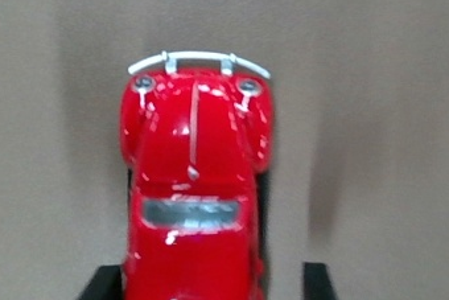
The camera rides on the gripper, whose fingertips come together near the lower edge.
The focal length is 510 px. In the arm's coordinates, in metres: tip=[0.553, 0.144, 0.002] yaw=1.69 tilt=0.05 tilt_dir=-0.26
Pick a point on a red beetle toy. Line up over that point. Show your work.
Red beetle toy: at (196, 224)
Where the gripper would land: (213, 289)
Error right in the picture ~ -0.001 m
Error up in the picture ~ 0.033 m
Picture right, in the arm's axes = (cos(yaw), sin(yaw)) = (cos(1.69), sin(1.69)) = (-0.119, 0.993)
Picture up, in the arm's axes = (-sin(yaw), cos(yaw)) = (-0.993, -0.119)
Move = error right * picture right + error up * picture up = -0.001 * (-0.119, 0.993) + 0.033 * (-0.993, -0.119) = (-0.033, -0.005) m
New position = tip + move = (0.553, 0.144) + (-0.033, -0.005) = (0.520, 0.139) m
Distance to move = sqrt((-0.033)**2 + (-0.005)**2) = 0.033 m
Lined up before the move (within 0.02 m)? 0.033 >= 0.02, so no
